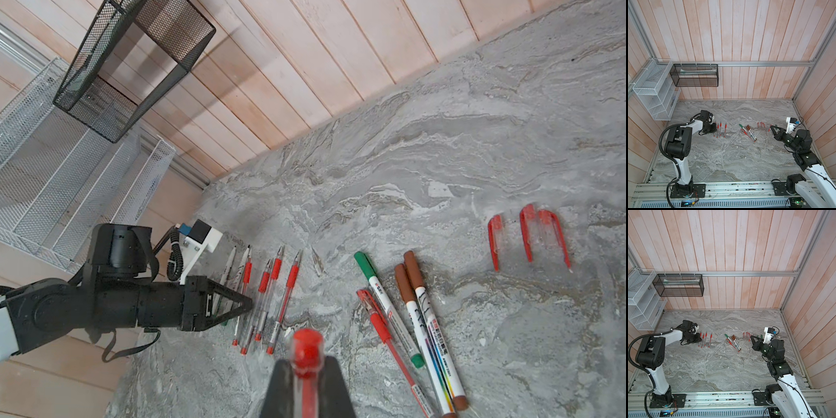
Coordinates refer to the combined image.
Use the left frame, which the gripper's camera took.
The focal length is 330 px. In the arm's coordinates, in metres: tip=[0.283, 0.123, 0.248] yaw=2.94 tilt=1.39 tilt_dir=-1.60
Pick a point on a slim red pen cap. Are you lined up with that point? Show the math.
Slim red pen cap: pixel (306, 347)
Going straight down, the gripper lands at: (299, 376)
Error right in the image ≈ 0.010 m
Error up in the image ≈ 0.002 m
Image right, in the arm's axes = (cos(yaw), sin(yaw)) = (cos(2.94), sin(2.94)) = (-0.980, 0.200)
Image up, in the arm's axes = (-sin(yaw), cos(yaw)) = (-0.200, -0.980)
Move = error right × image right + error up × image up = 0.010 × (-0.980, 0.200) + 0.002 × (-0.200, -0.980) = (-0.010, 0.000) m
New position = tip + move = (0.283, 0.123) + (-0.010, 0.000) = (0.273, 0.123) m
Length of the move = √((-0.010)² + 0.000²) = 0.010 m
Lined up (within 0.02 m)? 0.010 < 0.02, so yes
